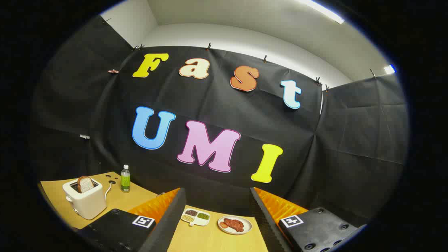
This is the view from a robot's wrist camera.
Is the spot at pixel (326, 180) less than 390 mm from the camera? No
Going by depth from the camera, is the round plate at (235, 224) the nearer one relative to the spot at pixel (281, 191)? Yes
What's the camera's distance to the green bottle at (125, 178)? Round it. 56 cm
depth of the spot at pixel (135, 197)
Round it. 54 cm
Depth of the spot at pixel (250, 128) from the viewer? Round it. 82 cm
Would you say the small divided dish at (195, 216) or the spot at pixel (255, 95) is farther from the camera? The spot at pixel (255, 95)
